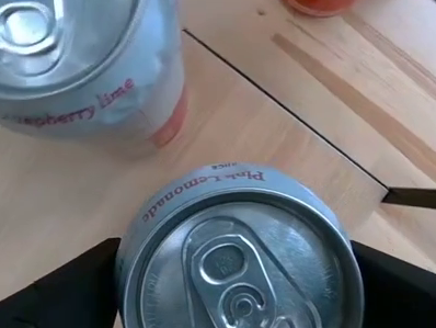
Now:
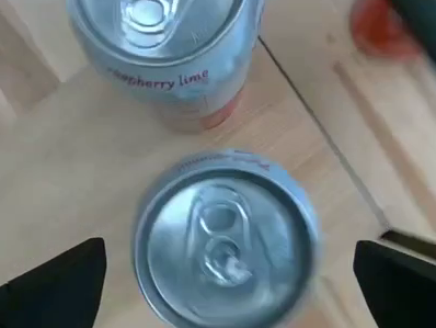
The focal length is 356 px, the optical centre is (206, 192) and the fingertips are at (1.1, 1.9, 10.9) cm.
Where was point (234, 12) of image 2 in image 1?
out of view
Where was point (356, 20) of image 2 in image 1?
out of view
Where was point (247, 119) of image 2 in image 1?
[203, 120]
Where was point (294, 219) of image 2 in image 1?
[312, 230]
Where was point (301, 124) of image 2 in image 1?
[262, 108]
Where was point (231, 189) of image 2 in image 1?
[225, 218]
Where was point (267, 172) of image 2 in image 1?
[263, 183]
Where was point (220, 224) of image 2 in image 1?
[227, 268]
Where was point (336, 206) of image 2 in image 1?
[328, 181]
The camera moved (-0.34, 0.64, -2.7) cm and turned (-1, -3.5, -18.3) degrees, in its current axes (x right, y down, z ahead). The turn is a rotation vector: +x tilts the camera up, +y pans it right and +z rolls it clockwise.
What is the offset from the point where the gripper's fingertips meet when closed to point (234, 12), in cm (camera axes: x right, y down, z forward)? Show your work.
Match in image 1: out of view, so can't triangulate
Depth by eye: about 10.4 cm
Right of the camera = (x - centre x) * depth / focal length = (234 - 206) * 10.4 / 356 = 0.8 cm
Down from the camera = (y - centre y) * depth / focal length = (12 - 192) * 10.4 / 356 = -5.3 cm
From the fingertips = (right, down, depth) - fingertips = (0.8, -5.3, 10.4) - (1.1, 1.9, 10.9) = (-0.3, -7.2, -0.5) cm
Would the fingertips close on that exact spot? no
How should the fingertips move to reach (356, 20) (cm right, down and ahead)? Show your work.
Match in image 1: out of view, so can't triangulate
Depth by eye: about 25.1 cm
Right of the camera = (x - centre x) * depth / focal length = (356 - 206) * 25.1 / 356 = 10.6 cm
Down from the camera = (y - centre y) * depth / focal length = (20 - 192) * 25.1 / 356 = -12.1 cm
From the fingertips = (right, down, depth) - fingertips = (10.6, -12.1, 25.1) - (1.1, 1.9, 10.9) = (9.5, -14.0, 14.2) cm
Would the fingertips close on that exact spot? no
